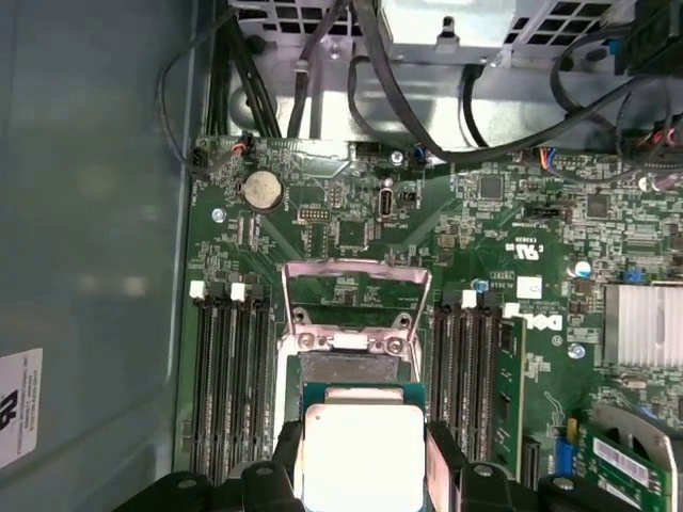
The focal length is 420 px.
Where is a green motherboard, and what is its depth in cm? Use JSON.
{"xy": [515, 237], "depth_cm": 22.7}
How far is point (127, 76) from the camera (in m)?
0.159
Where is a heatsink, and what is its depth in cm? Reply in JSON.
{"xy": [644, 319], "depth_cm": 21.2}
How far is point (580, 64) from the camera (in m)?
0.245
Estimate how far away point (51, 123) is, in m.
0.116
